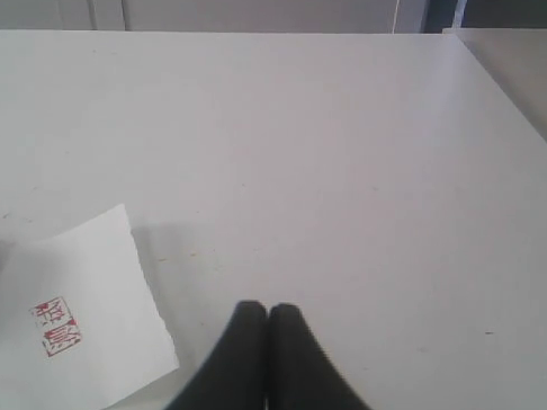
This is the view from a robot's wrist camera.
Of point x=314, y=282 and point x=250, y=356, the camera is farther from point x=314, y=282.
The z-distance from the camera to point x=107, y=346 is 320 mm.
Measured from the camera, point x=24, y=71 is 602 mm away.
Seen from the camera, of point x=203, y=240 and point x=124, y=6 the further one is point x=124, y=6.
